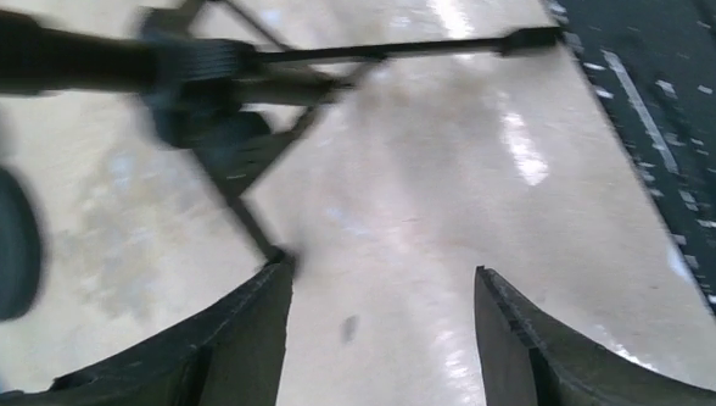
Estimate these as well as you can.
point [406, 362] range from camera (mm): 234
camera proximity point [619, 305] vs point [49, 118]: point [619, 305]
depth reading for point [56, 352] (mm): 363
point [424, 377] depth beyond point [531, 123] (mm): 35
point [619, 305] ↔ point [56, 352] distance (mm): 347
estimated depth of point [197, 318] (mm): 105
